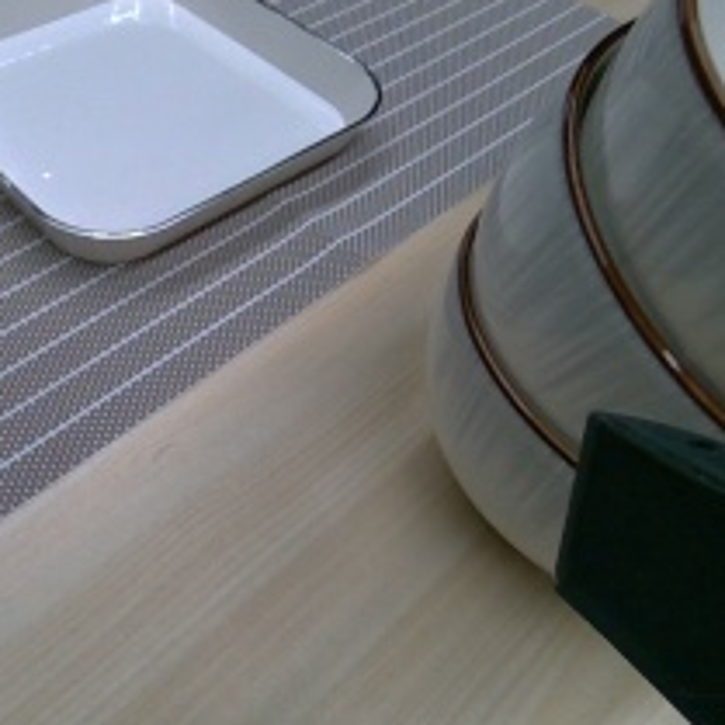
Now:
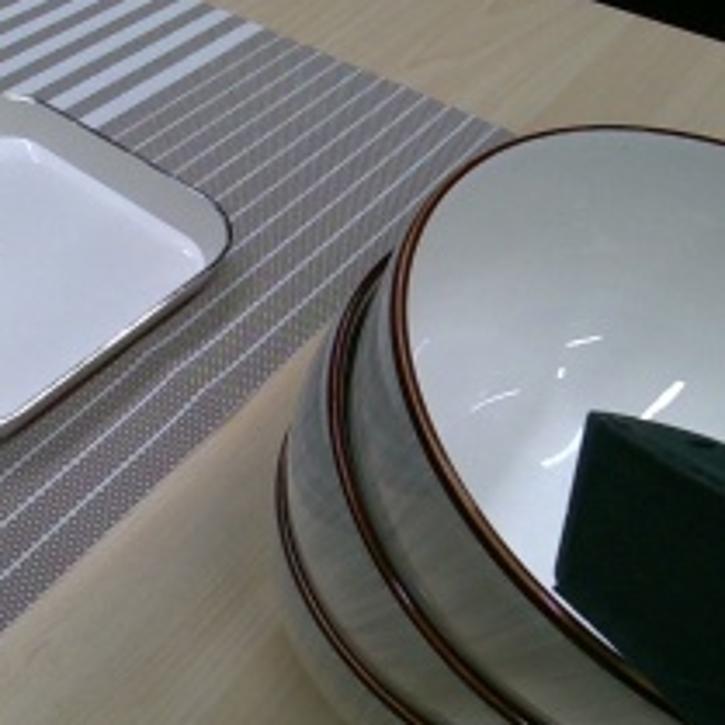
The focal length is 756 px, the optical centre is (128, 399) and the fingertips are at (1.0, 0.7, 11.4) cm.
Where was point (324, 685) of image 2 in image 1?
[476, 484]
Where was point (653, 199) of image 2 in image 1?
out of view
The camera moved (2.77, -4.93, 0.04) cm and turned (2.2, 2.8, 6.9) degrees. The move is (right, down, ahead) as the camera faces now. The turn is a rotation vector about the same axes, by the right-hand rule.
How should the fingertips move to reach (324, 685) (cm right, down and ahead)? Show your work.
Match in image 1: (476, 484)
Lens distortion: small
Corrected for the turn = (476, 484) rotated by (-2.2, -2.8, -6.9) degrees = (443, 472)
Shift in y = 472 - 685 = -213 px
Pixels from centre = 472 - 399 = 73 px
Depth = (focal length * move down - pixels from centre * move ahead) / shift = (756 * (-4.93) - 73 * 0.04) / (-213) = (-3727.08 - 2.92) / (-213) = -3730 / (-213) = 17.5 cm
Right of the camera = (x - centre x) * depth / focal length = (324 - 128) * 17.5 / 756 = 4.5 cm
Down from the camera = (y - centre y) * depth / focal length = (685 - 399) * 17.5 / 756 = 6.6 cm
Offset = (right, down, depth) - fingertips = (4.5, 6.6, 17.5) - (1.0, 0.7, 11.4) = (3.5, 5.9, 6.1) cm
Would closing now pinch that exact spot? no
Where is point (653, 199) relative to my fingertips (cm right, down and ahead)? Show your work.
Match in image 1: out of view, so can't triangulate
Depth ≈ 14.8 cm
Right of the camera = (x - centre x) * depth / focal length = (653 - 128) * 14.8 / 756 = 10.3 cm
Down from the camera = (y - centre y) * depth / focal length = (199 - 399) * 14.8 / 756 = -3.9 cm
Offset = (right, down, depth) - fingertips = (10.3, -3.9, 14.8) - (1.0, 0.7, 11.4) = (9.3, -4.6, 3.4) cm
Would closing now pinch that exact spot? no
